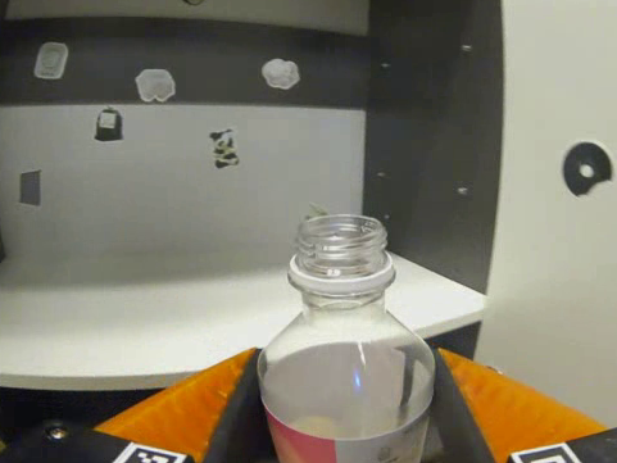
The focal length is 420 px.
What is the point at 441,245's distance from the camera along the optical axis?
413 millimetres

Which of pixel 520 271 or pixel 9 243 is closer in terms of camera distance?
pixel 520 271

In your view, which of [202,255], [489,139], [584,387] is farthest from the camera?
[202,255]

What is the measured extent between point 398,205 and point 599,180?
0.28m

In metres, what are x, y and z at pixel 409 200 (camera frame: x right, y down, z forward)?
(0.117, -0.039, 0.461)

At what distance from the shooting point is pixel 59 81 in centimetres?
37.8

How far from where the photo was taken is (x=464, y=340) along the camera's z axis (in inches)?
14.19

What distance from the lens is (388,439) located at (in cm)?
10.8

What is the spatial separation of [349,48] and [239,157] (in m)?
0.22

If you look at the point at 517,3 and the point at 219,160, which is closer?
the point at 517,3

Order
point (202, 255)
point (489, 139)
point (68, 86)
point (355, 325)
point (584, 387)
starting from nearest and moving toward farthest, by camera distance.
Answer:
1. point (355, 325)
2. point (584, 387)
3. point (489, 139)
4. point (68, 86)
5. point (202, 255)

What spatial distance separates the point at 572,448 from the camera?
0.217ft

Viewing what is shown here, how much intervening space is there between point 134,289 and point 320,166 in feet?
0.95

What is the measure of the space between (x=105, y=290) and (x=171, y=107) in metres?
0.24

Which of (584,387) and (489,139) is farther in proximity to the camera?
(489,139)

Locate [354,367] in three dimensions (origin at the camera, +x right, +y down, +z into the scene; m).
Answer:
(0.012, 0.045, 0.111)

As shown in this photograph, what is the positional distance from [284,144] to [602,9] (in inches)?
15.48

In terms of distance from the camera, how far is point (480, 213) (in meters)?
0.35

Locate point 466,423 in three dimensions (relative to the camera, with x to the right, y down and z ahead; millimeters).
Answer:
(40, 61, 95)

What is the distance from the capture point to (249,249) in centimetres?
52.0

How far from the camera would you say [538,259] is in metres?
0.28

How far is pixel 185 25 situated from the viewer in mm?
408

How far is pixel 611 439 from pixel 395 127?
450 mm
